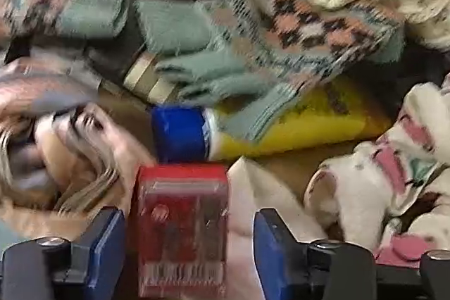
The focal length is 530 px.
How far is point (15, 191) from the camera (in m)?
0.165
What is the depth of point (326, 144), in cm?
25.0
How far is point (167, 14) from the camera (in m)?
0.252
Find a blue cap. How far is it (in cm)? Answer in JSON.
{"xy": [178, 127], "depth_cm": 22.5}
